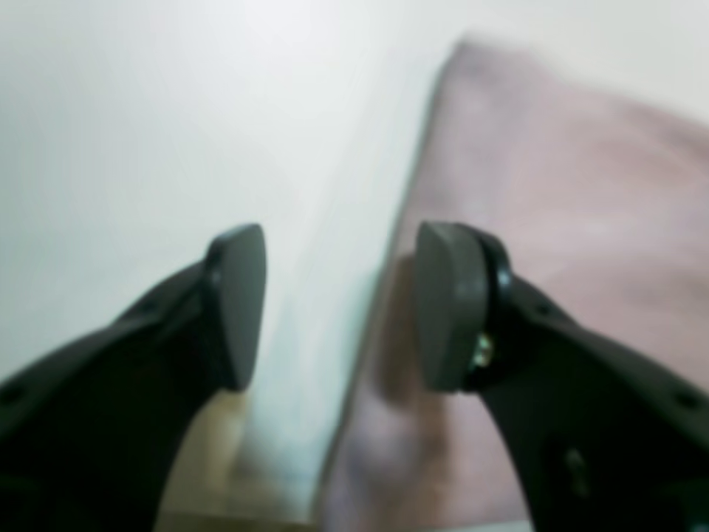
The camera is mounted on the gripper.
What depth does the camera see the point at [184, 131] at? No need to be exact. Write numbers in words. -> five inches
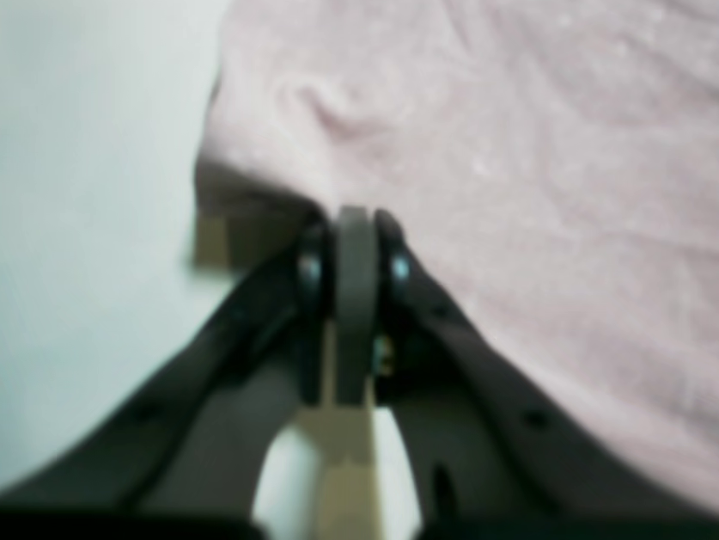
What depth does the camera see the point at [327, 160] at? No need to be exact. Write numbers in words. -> five inches
